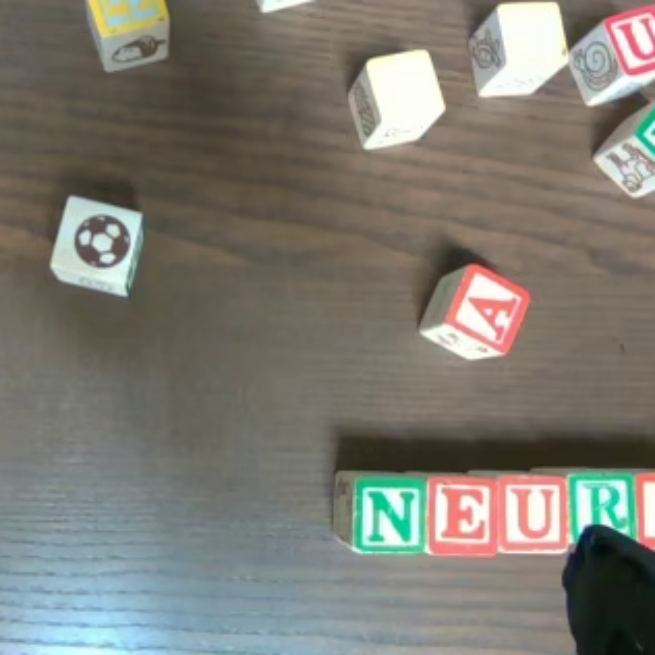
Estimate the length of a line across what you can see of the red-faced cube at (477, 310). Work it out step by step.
True size ≈ 3.8 cm
Edges: (456, 354), (496, 274)
Size in the image = sqrt((496 - 456)^2 + (354 - 274)^2) = 89 px
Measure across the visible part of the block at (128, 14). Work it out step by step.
True size ≈ 3.2 cm
Edges: (89, 25), (164, 6)
Size in the image = sqrt((164 - 89)^2 + (25 - 6)^2) = 77 px
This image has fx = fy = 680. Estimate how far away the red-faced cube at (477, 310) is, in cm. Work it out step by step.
Distance = focal length * true size / size in the image = 680 * 3.8 / 89 = 29.0 cm
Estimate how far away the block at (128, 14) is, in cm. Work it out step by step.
Distance = focal length * true size / size in the image = 680 * 3.2 / 77 = 28.3 cm
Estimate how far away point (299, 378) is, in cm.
29.7
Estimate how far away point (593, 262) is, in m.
0.321
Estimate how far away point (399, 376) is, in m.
0.302
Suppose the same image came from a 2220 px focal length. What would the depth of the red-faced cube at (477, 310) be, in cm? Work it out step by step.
Distance = focal length * true size / size in the image = 2220 * 3.8 / 89 = 94.8 cm
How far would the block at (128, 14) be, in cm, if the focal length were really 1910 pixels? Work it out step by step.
Distance = focal length * true size / size in the image = 1910 * 3.2 / 77 = 79.4 cm
